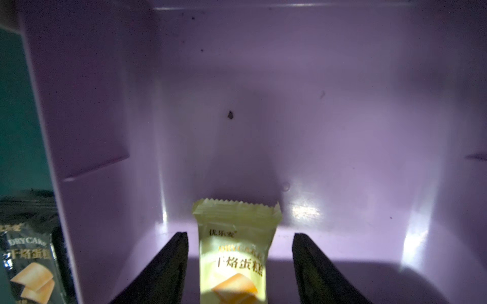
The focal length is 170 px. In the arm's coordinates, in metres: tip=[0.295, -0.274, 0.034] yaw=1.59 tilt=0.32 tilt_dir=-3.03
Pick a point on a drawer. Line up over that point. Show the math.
Drawer: pixel (342, 131)
Going straight down, the gripper lands at: (241, 240)
Offset right in the picture: about 0.061 m
Offset up in the picture: about 0.058 m
Picture right, in the arm's axes = (cos(yaw), sin(yaw)) = (cos(1.59), sin(1.59)) = (-0.019, 1.000)
Picture up, in the arm's axes = (-sin(yaw), cos(yaw)) = (-1.000, -0.019)
Move = offset right * picture right + offset up * picture up = 0.061 * (-0.019, 1.000) + 0.058 * (-1.000, -0.019) = (-0.059, 0.060) m
Goal = tip + move = (0.295, -0.274) + (-0.059, 0.060) = (0.236, -0.214) m
Distance to move = sqrt((-0.059)^2 + 0.060^2) = 0.084 m
Lined up already (within 0.02 m)? 0.084 >= 0.02, so no
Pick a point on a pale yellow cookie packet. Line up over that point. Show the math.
Pale yellow cookie packet: pixel (235, 252)
Going straight down, the gripper lands at: (241, 240)
Offset right in the picture: about -0.004 m
Offset up in the picture: about -0.007 m
Picture right, in the arm's axes = (cos(yaw), sin(yaw)) = (cos(1.59), sin(1.59)) = (-0.019, 1.000)
Picture up, in the arm's axes = (-sin(yaw), cos(yaw)) = (-1.000, -0.019)
Move = offset right * picture right + offset up * picture up = -0.004 * (-0.019, 1.000) + (-0.007) * (-1.000, -0.019) = (0.007, -0.004) m
Goal = tip + move = (0.295, -0.274) + (0.007, -0.004) = (0.302, -0.278) m
Distance to move = sqrt(0.007^2 + (-0.004)^2) = 0.008 m
Lined up already (within 0.02 m)? 0.008 < 0.02, so yes
